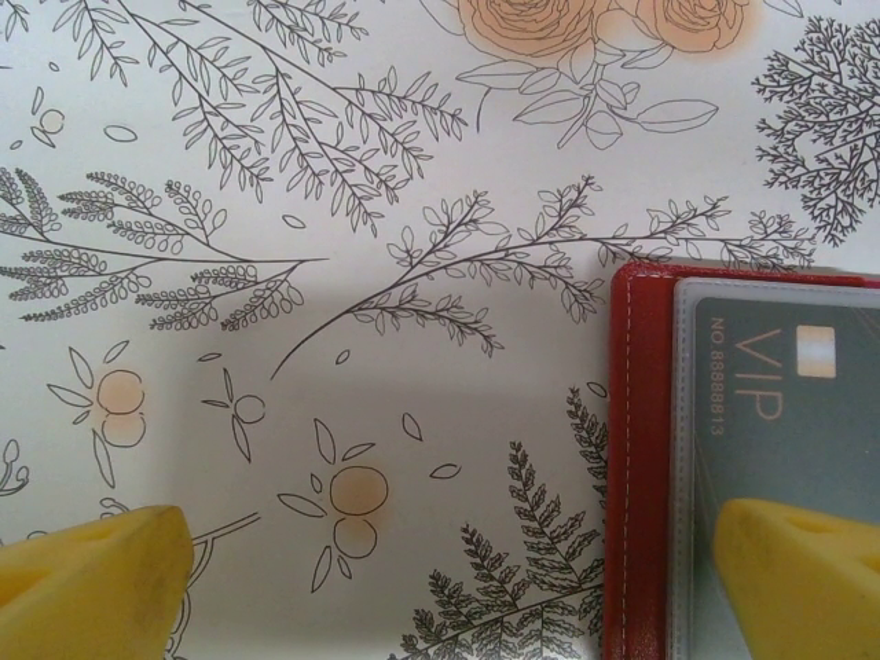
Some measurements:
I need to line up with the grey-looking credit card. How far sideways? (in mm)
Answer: 69 to the right
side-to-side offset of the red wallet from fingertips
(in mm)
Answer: 41 to the right
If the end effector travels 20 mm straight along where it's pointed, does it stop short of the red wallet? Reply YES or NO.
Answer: YES.
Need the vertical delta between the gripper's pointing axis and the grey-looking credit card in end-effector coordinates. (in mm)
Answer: 8 up
